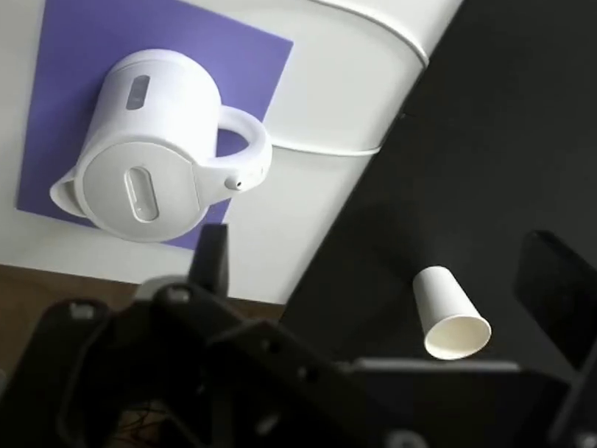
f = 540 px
(1) A hand reaching in from which edge of the photo is more likely to knock the kettle, left or right?
Solution: left
(2) A point one quarter of the way from the cup toward the kettle lies on which side of the cup, left or right?
Solution: left
(3) In an upside-down mirrored copy of this picture, flipped only top to bottom, which half holds the cup: left or right?
Solution: right
